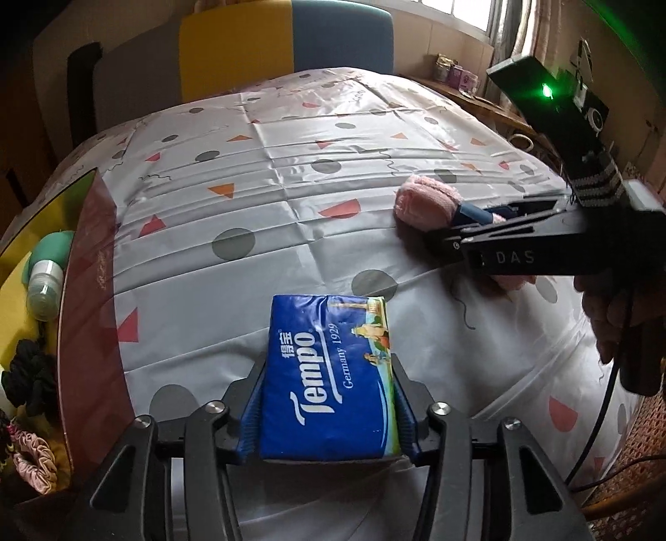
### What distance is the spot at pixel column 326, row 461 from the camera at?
7.4 cm

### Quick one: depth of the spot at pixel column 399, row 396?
8.4 cm

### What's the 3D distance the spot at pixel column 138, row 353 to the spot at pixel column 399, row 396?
13.7 cm

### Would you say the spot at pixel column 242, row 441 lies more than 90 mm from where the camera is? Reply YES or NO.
NO

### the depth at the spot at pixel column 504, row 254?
9.9 cm

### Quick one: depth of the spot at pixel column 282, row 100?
40.6 cm

